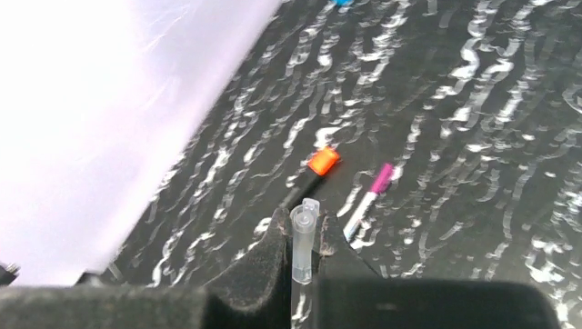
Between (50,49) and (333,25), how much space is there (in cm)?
40.9

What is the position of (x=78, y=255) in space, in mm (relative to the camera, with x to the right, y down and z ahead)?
(-354, 154, 693)

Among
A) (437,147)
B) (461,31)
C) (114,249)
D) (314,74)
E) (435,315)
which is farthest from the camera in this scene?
(114,249)

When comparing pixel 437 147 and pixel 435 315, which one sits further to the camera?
pixel 437 147

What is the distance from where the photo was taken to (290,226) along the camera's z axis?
0.406 ft

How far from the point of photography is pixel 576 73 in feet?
1.31

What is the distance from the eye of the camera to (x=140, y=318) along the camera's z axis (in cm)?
3.3

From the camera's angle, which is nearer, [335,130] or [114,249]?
[335,130]

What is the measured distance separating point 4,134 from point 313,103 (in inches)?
16.70

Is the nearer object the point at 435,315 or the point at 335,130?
the point at 435,315

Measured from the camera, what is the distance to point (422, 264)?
1.335ft

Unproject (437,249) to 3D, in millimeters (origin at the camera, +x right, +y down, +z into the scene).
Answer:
(157, 90, 404)

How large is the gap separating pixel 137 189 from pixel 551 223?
2.067ft

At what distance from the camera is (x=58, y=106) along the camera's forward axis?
0.61 m

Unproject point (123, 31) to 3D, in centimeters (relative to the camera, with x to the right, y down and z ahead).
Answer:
(-25.6, -20.5, 63.6)

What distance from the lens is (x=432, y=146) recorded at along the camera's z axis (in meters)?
0.45

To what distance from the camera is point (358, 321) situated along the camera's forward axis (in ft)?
0.10

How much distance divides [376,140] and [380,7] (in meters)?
0.23

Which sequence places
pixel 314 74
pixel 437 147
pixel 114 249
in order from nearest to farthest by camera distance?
pixel 437 147
pixel 314 74
pixel 114 249

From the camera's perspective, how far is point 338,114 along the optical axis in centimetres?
55.4

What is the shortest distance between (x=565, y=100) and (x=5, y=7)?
67.5 centimetres

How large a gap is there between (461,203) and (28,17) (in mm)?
591

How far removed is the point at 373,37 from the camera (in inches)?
22.80
